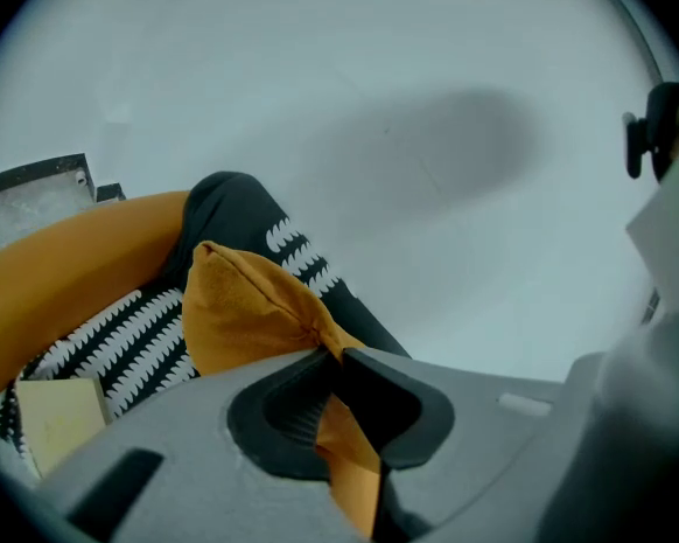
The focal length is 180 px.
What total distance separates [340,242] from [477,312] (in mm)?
440

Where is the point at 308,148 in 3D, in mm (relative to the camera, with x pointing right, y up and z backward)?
(-61, 243, -302)

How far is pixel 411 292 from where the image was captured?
42.8 cm

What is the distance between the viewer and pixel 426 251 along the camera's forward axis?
37.4cm

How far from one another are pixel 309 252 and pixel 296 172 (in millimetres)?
173

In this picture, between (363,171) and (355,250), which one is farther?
(355,250)

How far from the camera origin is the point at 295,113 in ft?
0.882

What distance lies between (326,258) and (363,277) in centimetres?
10.1

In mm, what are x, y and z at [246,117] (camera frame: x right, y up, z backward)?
(-199, 330, -274)

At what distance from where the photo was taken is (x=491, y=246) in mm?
344

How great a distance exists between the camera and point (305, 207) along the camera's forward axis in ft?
1.186

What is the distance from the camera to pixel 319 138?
29.1 cm

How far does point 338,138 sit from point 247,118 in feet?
0.685

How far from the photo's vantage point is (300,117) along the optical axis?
272 millimetres

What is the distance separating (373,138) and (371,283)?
31.8 centimetres

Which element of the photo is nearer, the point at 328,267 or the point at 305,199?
the point at 305,199

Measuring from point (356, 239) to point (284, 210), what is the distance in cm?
17.5

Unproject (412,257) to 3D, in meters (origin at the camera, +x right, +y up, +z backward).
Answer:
(0.166, 0.031, -0.385)

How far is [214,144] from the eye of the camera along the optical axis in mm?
302

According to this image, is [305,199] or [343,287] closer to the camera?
[305,199]

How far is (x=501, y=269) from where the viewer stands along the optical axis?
0.364 m
